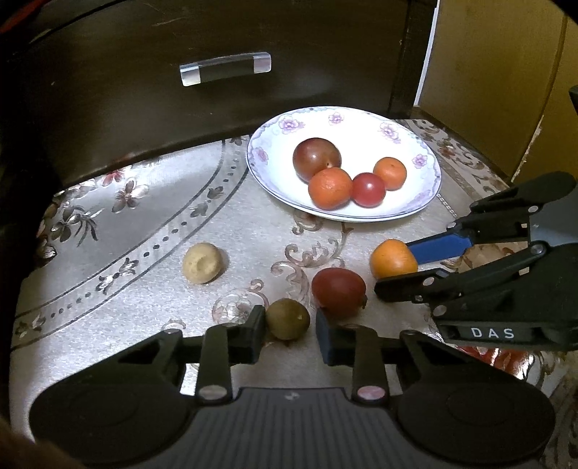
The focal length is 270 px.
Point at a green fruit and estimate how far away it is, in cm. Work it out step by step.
Position in the image: (288, 318)
Opposite edges: (282, 298), (294, 341)
Size in the image = √((294 - 282)² + (341 - 298)²) = 45 px
Real size ≈ 2.6 cm
Distance = focal length · real size / size in the image = 270 · 2.6 / 45 = 15.6 cm
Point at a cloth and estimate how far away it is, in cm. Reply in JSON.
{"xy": [144, 224], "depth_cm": 21.1}
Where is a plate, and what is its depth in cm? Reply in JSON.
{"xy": [426, 159], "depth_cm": 22.9}
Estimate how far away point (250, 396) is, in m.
0.057
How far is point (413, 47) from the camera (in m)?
0.248
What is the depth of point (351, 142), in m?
0.273
